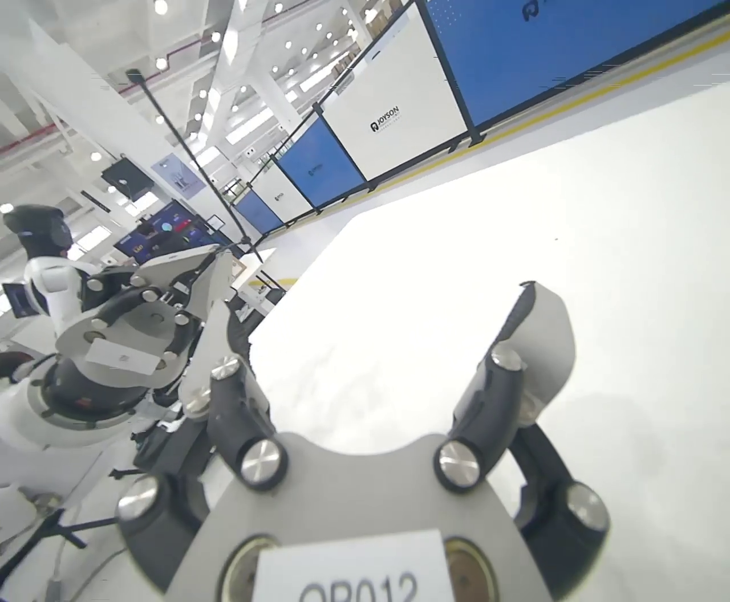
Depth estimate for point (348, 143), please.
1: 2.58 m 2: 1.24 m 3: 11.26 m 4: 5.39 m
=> 1: 2.58 m
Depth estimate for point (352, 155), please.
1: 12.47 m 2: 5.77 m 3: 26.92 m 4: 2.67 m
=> 4: 2.67 m
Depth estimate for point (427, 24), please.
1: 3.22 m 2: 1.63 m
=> 2: 1.63 m
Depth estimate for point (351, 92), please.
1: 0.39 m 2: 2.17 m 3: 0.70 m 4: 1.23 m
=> 2: 2.17 m
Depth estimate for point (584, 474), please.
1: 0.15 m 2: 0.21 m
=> 1: 0.15 m
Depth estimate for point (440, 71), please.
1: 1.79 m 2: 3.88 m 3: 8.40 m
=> 1: 1.79 m
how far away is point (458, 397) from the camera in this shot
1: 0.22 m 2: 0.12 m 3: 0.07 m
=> 1: 0.22 m
